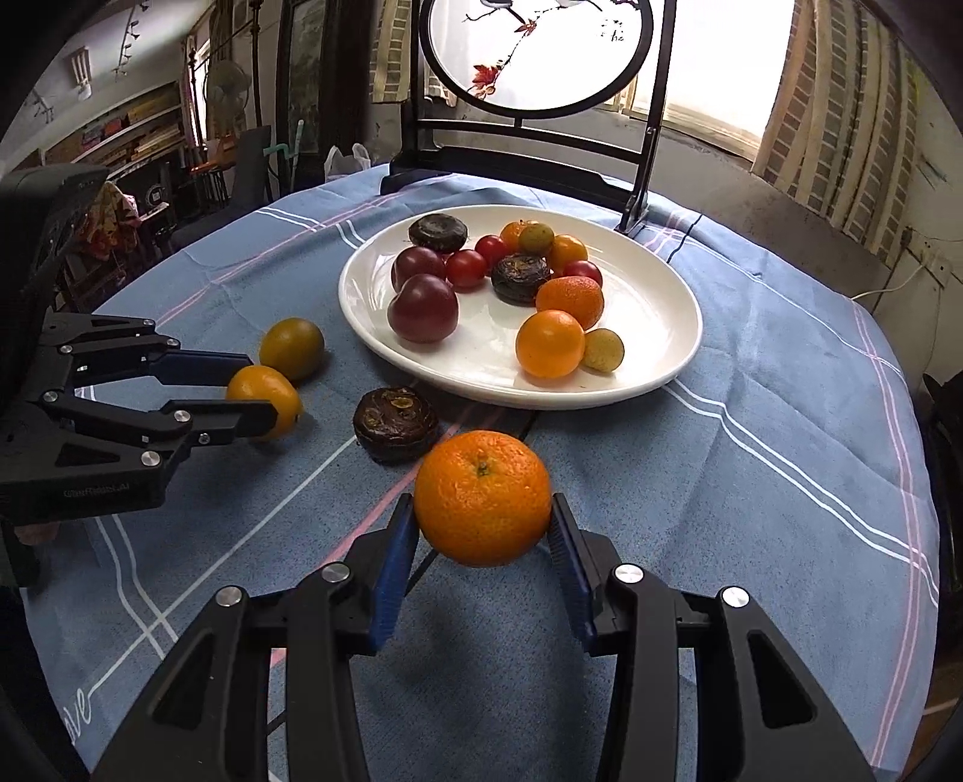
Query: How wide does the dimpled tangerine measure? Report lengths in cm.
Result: 4.2 cm.
